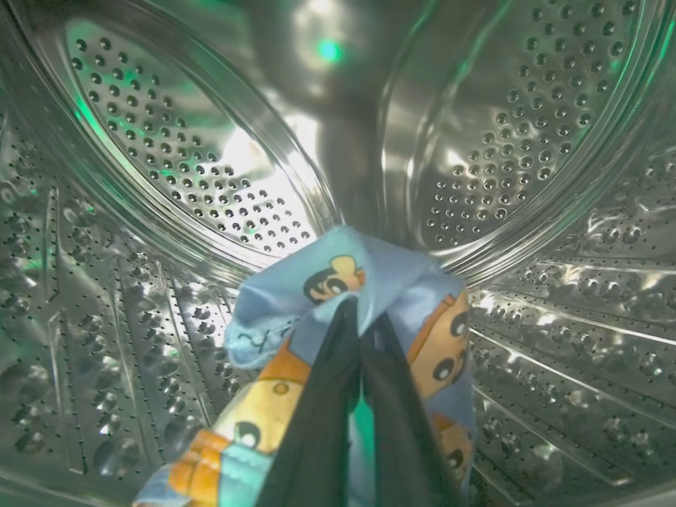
distance from camera to the perforated steel drum at <167, 155>: 31 cm
depth reading for pixel <314, 213>: 33 cm
pixel <307, 184> z distance from camera: 32 cm
farther one between pixel <431, 61> and pixel <584, 389>: pixel <431, 61>
